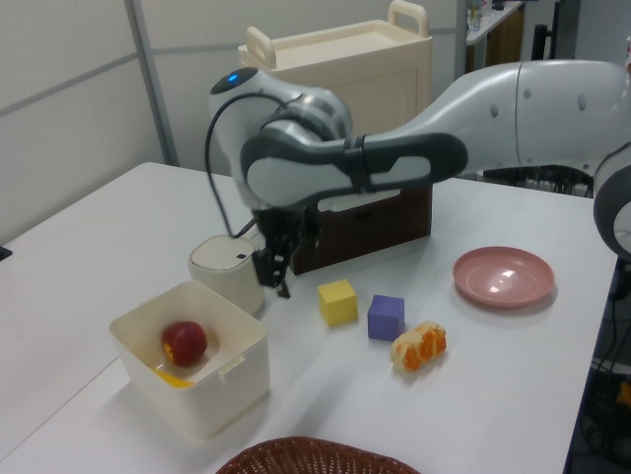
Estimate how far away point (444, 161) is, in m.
0.621
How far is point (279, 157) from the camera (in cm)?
66.1
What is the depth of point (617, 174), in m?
0.576
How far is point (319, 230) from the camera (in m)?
0.968
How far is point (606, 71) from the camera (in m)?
0.583
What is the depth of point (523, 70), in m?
0.614
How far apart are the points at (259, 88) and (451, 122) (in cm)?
25.0
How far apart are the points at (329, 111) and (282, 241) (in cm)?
23.6
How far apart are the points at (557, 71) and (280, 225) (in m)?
0.417
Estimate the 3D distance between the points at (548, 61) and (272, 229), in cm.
42.3
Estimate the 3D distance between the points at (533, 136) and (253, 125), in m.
0.336
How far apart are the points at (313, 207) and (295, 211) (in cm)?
8.1
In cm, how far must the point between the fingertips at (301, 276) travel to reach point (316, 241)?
6.3
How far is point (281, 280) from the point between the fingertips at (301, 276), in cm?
7.0
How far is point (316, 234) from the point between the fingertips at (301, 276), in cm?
7.3
